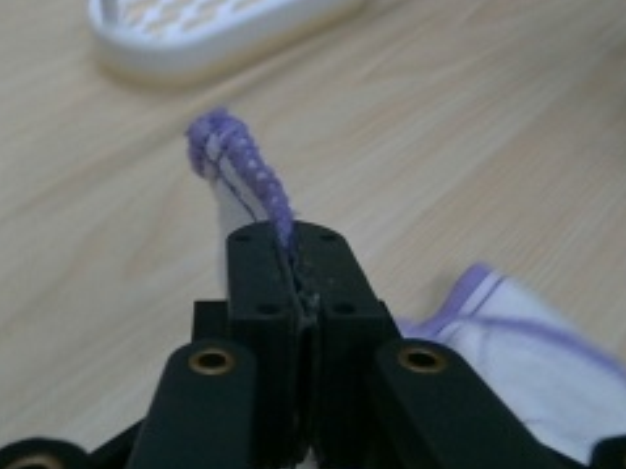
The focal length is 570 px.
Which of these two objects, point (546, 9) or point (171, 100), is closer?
point (171, 100)

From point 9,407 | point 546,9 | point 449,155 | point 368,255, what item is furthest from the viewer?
point 546,9

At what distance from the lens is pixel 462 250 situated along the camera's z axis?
229 mm

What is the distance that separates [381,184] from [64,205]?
0.421 feet

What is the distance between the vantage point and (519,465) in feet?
0.186

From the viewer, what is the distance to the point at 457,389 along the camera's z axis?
0.068 metres

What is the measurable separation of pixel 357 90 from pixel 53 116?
0.142 meters

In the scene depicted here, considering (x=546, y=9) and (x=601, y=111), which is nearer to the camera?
(x=601, y=111)

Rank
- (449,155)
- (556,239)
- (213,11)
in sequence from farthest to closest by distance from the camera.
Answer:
(213,11) → (449,155) → (556,239)

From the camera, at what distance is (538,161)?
26.6cm

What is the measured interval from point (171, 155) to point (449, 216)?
11.6cm

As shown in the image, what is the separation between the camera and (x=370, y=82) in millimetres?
283

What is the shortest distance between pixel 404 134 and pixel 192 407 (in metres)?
0.218

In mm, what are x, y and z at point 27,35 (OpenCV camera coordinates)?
(-143, -100, 268)

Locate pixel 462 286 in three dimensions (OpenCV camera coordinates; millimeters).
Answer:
(50, 18, 203)

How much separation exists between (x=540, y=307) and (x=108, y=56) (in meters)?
0.202

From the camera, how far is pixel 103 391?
0.170 meters

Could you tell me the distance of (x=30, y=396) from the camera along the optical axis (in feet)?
0.541

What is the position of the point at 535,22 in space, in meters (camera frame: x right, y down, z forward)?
(0.124, -0.120, 0.338)

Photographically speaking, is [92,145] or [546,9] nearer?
[92,145]

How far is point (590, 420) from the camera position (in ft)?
0.532

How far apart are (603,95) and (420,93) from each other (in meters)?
0.095

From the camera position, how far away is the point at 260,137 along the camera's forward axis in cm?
24.8
